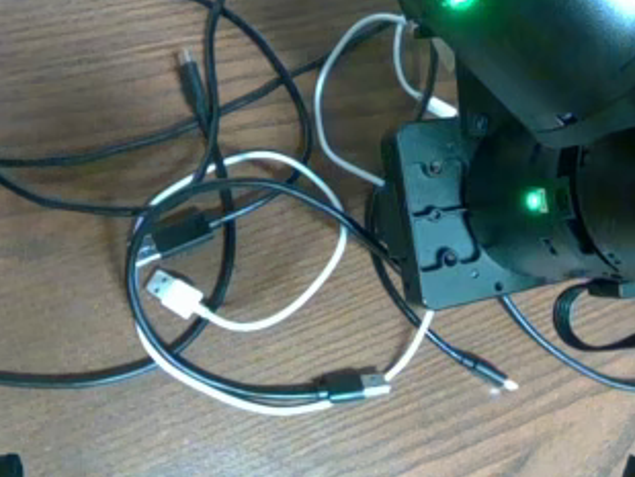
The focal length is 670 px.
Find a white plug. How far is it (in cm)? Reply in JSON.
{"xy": [181, 295], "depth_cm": 31.5}
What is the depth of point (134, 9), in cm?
35.3
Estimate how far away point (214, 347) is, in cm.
31.7
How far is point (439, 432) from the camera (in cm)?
33.5
